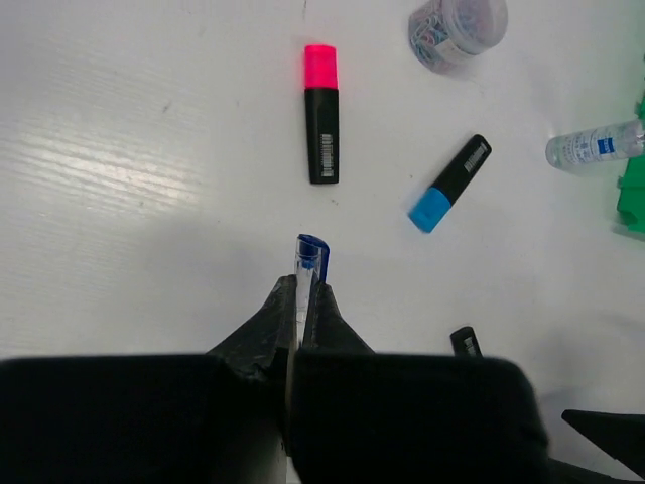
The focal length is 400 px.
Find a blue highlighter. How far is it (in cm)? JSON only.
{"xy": [450, 184], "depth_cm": 34.8}
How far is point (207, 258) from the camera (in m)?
0.291
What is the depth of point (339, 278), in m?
0.331
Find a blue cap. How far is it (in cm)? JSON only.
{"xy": [307, 252], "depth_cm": 13.8}
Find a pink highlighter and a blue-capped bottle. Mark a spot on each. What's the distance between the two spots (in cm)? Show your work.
Pink highlighter: pixel (321, 126), depth ≈ 30.2 cm
Blue-capped bottle: pixel (595, 146), depth ≈ 35.9 cm
Offset in the image plane ≈ 25.1 cm
Depth offset = 35.9 − 30.2 = 5.7 cm
Straight-line distance = √(offset in the image plane² + depth offset²) = √(25.1² + 5.7²) = 25.7 cm
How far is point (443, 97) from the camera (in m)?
0.358
